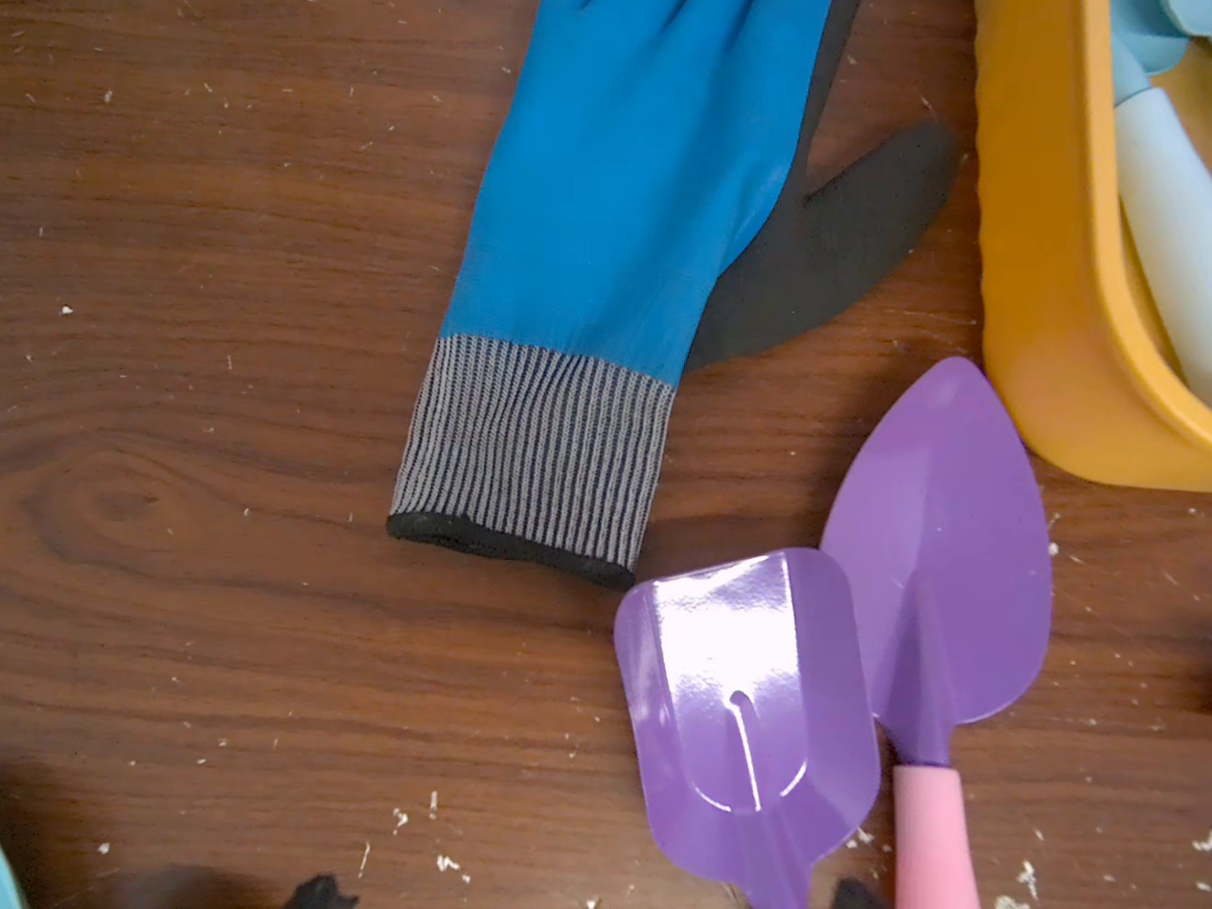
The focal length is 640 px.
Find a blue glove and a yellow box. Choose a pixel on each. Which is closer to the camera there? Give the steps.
Blue glove: pixel (643, 153), depth ~ 20.1 cm
Yellow box: pixel (1109, 413), depth ~ 16.0 cm
Compare the depths: 16.0 < 20.1
Answer: yellow box
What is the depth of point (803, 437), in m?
0.210
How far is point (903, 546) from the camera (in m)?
0.198
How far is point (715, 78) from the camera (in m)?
0.202
